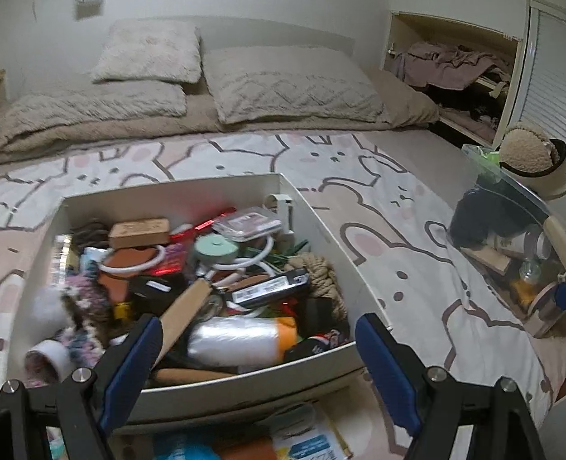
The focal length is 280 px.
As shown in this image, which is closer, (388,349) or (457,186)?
(388,349)

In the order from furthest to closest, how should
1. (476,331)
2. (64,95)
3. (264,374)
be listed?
(64,95) > (476,331) > (264,374)

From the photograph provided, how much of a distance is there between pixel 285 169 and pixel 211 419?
1.814 feet

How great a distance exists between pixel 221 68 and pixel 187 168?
53.6cm

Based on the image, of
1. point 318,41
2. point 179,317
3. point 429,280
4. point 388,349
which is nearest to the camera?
point 388,349

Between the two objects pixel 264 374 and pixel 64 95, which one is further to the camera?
pixel 64 95

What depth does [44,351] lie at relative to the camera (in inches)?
5.37

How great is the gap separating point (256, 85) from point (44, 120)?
27.09 inches

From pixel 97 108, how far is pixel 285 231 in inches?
28.28

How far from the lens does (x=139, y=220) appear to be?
337mm

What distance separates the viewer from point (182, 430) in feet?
0.61

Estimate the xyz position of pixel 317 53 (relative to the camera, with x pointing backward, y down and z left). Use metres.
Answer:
(-1.017, -0.759, -0.163)

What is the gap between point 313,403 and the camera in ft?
0.75

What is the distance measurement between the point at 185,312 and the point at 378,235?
381 millimetres

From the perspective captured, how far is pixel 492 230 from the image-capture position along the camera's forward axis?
0.43m

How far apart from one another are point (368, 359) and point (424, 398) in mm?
34

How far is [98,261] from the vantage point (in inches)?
10.32

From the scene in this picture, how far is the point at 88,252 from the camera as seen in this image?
26.9cm

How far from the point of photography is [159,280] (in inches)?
9.77

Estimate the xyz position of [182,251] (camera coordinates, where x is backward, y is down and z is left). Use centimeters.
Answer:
(-28.6, 2.2, 10.8)

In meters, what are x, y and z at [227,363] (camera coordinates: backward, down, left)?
(-0.203, 0.107, 0.043)

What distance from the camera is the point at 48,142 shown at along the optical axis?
56.5 centimetres

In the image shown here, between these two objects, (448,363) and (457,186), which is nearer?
(448,363)
